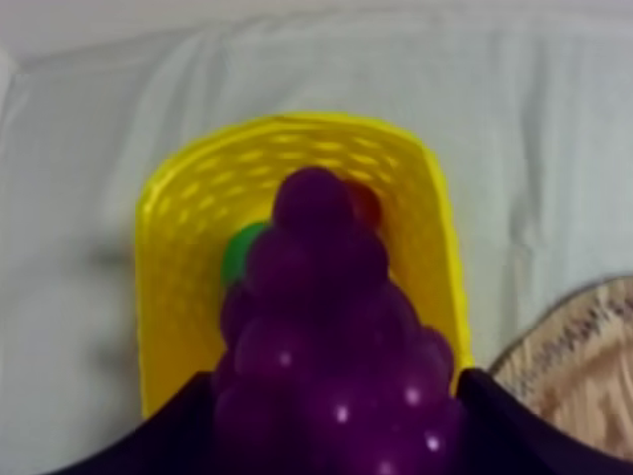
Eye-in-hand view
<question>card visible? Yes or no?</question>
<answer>no</answer>
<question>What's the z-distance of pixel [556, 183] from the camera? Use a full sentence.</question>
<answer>The distance from the camera to pixel [556, 183] is 16.1 inches.</answer>
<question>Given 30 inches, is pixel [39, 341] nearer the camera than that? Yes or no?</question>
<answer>yes</answer>
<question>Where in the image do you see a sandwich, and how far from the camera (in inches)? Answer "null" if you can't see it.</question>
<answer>null</answer>
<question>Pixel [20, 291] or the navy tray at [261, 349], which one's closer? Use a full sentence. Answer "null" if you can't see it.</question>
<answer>null</answer>
